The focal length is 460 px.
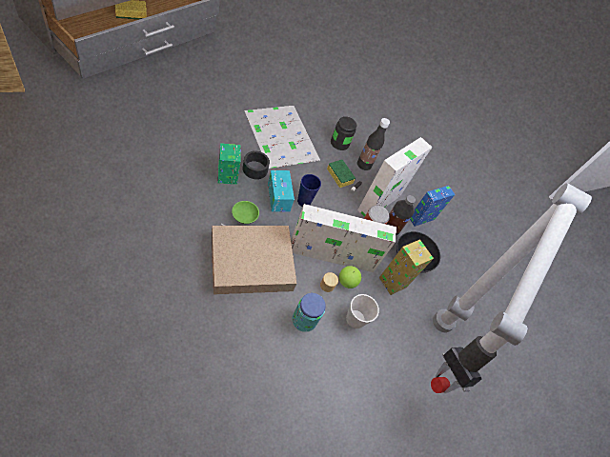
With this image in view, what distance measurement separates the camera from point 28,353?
1163mm

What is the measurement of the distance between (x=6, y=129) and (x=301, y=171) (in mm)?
998

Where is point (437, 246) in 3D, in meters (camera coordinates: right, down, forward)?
(0.451, 0.060, 1.561)

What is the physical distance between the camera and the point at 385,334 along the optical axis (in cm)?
140.4

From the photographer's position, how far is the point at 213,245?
137.8 centimetres

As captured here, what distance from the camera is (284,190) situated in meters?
1.526

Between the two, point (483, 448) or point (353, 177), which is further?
point (353, 177)

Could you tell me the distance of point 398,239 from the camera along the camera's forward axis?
1.541m

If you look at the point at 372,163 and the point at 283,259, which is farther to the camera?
the point at 372,163

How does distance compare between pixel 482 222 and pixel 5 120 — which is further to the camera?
pixel 482 222

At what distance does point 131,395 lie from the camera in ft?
3.811

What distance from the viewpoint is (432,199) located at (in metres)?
1.532

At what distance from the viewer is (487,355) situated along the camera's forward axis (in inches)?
40.88

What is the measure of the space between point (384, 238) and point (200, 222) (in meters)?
0.589

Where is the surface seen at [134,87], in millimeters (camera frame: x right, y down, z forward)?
(-646, -538, 1736)

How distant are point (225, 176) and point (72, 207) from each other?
0.481m

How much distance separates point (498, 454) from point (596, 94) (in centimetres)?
201.3
